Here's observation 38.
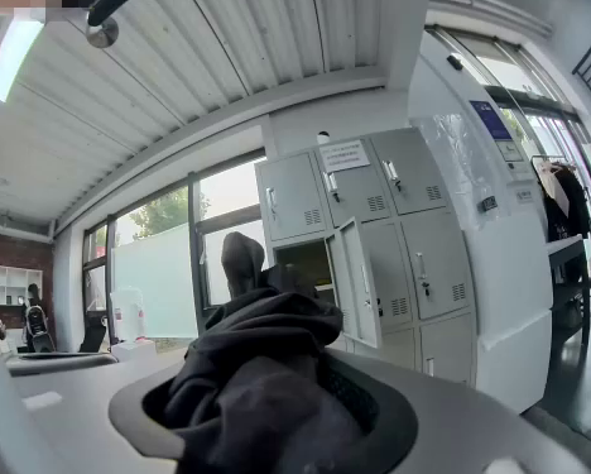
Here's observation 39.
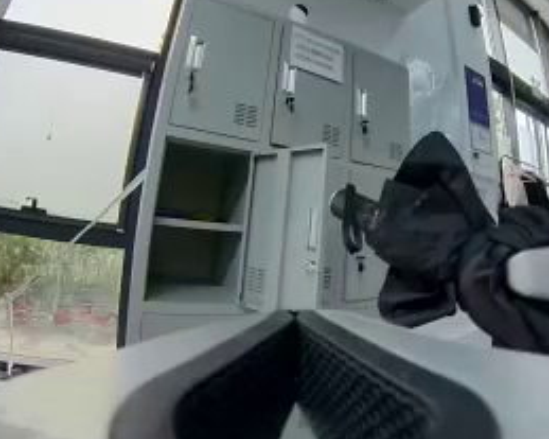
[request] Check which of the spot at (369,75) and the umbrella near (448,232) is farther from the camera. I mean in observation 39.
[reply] the spot at (369,75)
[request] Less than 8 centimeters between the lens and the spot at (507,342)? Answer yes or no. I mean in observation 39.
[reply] no
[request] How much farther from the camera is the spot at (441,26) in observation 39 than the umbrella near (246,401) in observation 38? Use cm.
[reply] 180 centimeters
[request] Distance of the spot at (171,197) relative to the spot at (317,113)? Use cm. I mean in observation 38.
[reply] 182 centimeters
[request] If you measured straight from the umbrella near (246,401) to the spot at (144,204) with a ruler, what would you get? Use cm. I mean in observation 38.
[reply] 280 centimeters
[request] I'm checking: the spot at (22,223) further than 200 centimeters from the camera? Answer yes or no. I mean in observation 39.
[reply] no
